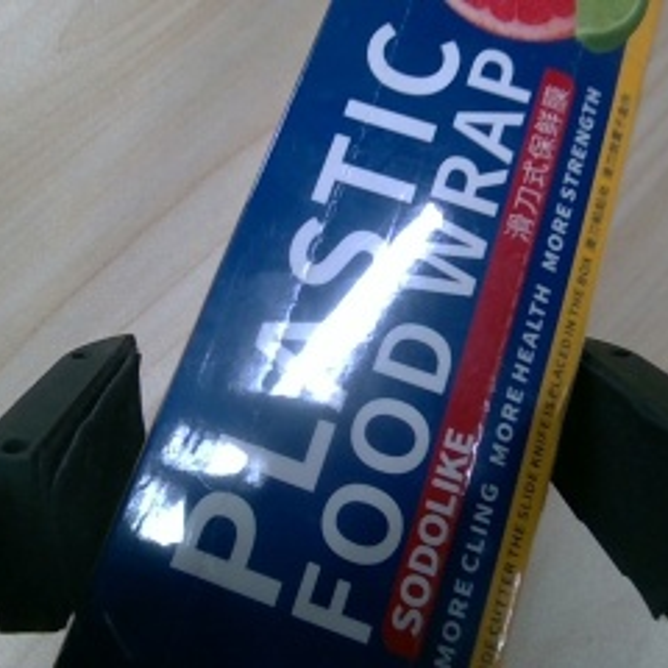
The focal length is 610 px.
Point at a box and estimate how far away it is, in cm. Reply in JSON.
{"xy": [327, 521], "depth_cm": 7.4}
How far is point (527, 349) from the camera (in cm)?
8.0
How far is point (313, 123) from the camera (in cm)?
8.7
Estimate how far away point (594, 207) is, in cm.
8.6
